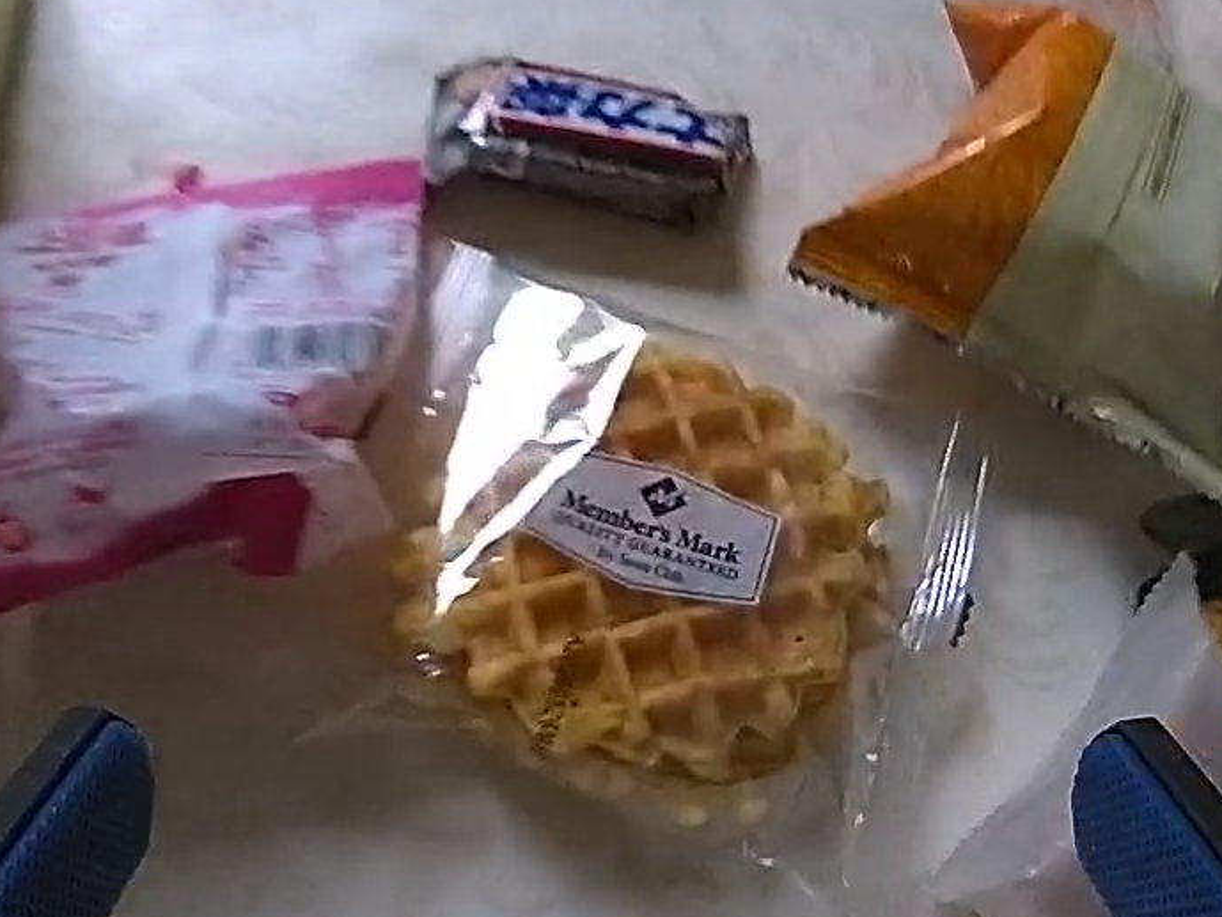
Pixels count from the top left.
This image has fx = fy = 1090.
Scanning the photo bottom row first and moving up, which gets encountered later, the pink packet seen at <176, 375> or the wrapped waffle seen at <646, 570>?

The pink packet

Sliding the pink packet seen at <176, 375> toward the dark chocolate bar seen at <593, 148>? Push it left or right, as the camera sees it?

Right

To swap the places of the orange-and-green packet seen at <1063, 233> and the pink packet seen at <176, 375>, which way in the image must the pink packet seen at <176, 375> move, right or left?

Right

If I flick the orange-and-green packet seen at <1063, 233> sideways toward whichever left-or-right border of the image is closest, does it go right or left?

Right

